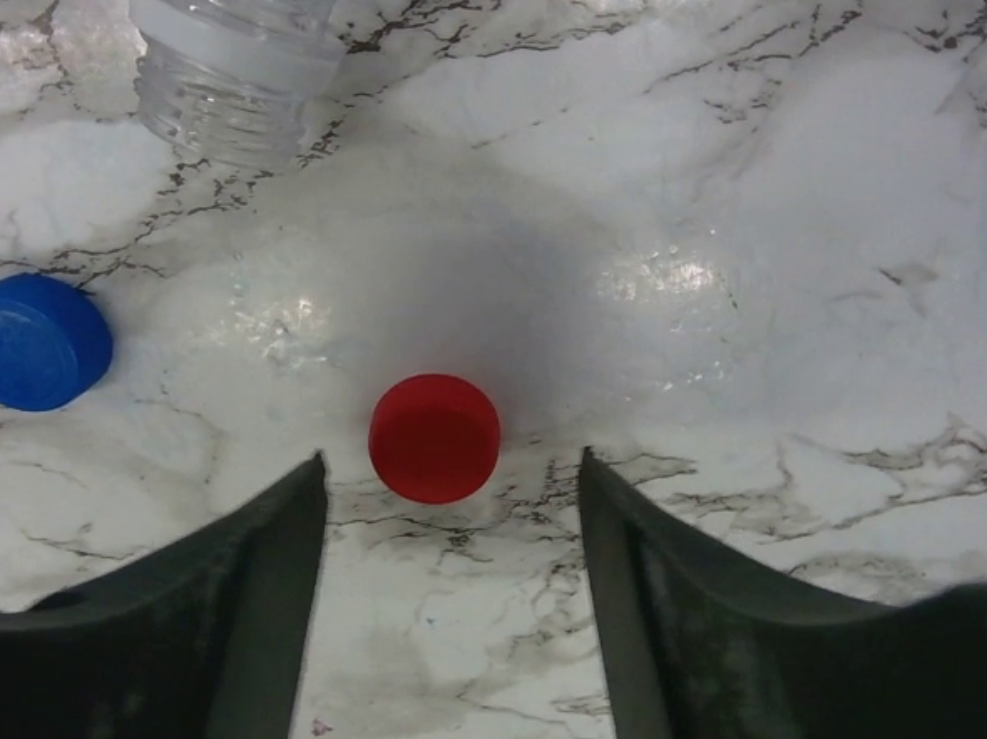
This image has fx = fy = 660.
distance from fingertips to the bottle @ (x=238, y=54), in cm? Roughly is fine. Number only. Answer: 9
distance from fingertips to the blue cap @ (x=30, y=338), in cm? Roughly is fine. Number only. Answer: 10
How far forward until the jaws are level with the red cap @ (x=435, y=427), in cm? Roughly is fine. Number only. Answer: 1
